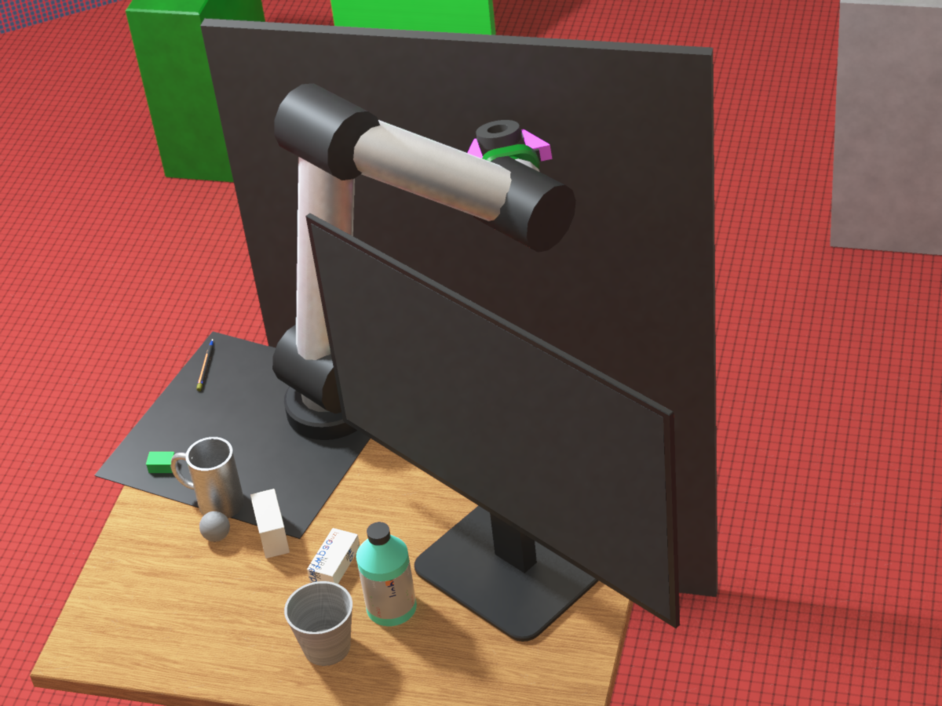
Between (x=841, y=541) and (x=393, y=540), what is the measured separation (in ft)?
4.59

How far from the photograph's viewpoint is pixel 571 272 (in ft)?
10.52

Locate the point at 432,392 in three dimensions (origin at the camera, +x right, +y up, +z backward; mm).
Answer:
(-49, -51, -2568)

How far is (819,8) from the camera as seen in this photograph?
16.655 ft

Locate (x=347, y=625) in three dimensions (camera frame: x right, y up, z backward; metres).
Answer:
(-0.160, -0.354, -2.573)

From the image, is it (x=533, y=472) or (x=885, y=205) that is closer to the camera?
(x=533, y=472)

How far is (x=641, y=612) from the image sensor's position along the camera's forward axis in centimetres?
364.9

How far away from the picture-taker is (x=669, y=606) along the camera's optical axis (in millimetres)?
2447

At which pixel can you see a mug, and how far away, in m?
(212, 476), 2.764 m

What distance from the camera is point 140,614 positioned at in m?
2.71

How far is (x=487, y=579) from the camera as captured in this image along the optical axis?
268.4cm

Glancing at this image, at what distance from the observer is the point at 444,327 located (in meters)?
2.46

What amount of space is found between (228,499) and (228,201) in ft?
6.51

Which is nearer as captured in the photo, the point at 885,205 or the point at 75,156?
the point at 885,205

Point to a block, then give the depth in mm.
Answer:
(159,462), 2894 mm

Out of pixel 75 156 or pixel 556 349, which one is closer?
pixel 556 349

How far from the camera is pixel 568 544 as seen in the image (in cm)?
253.7

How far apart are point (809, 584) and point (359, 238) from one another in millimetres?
1093

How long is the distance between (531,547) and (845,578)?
3.866ft
